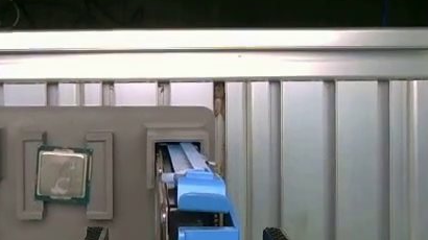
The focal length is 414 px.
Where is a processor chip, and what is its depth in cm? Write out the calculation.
Position in the image: (61, 173)
Endpoints: (61, 201), (65, 148)
Size in pixels = √((65 - 61)² + (201 - 148)²) = 53 px
Real size ≈ 3.5 cm
Distance from the camera = focal length × real size / size in pixels = 414 × 3.5 / 53 = 27.3 cm
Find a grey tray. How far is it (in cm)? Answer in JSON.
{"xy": [126, 128], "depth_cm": 28.9}
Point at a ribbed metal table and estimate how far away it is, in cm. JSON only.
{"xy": [351, 149], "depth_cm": 29.8}
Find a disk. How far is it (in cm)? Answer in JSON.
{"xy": [196, 227], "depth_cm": 14.0}
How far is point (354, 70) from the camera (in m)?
0.298
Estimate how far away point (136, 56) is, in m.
0.297
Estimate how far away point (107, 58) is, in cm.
29.7
